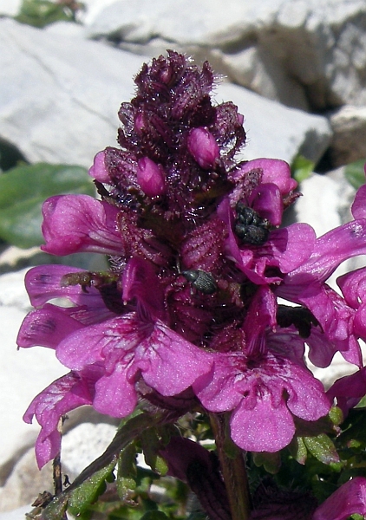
the magenta flower at x=261, y=385 est. width (mm):
11
length of the purple flower petal at x=134, y=358 (mm):
11
